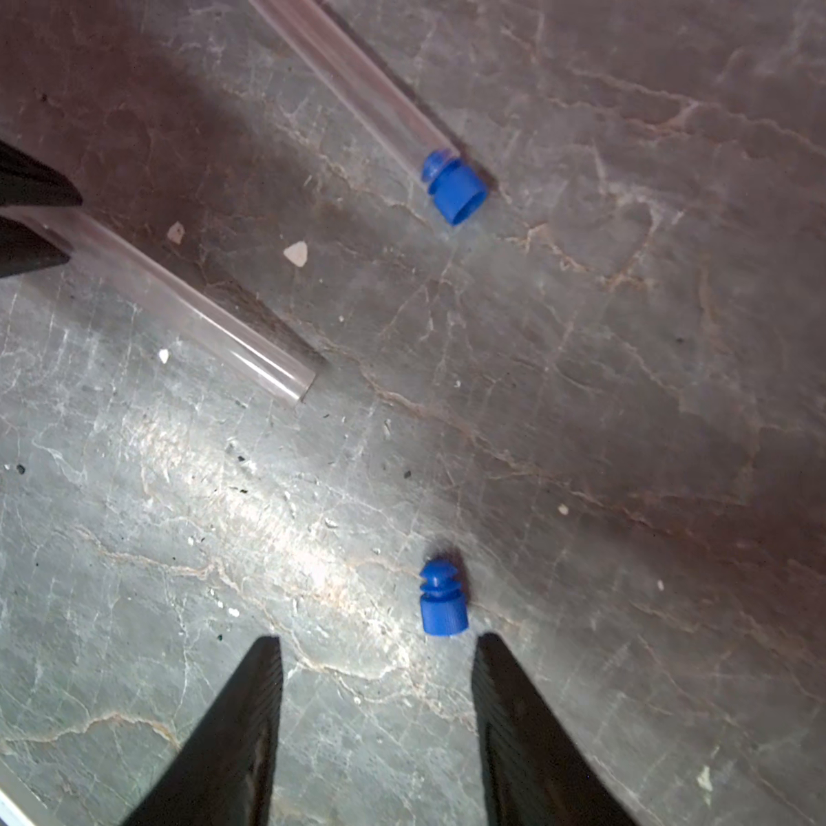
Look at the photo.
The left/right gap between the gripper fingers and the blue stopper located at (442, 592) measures 0.9 inches to the right.
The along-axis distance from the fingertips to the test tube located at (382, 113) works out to 4.9 inches.
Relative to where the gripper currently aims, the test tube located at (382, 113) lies 0.1 inches to the right and 4.0 inches up.
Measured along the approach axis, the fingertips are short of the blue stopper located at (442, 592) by 2.0 inches.
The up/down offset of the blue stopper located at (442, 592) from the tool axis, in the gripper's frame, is 1.3 inches down.
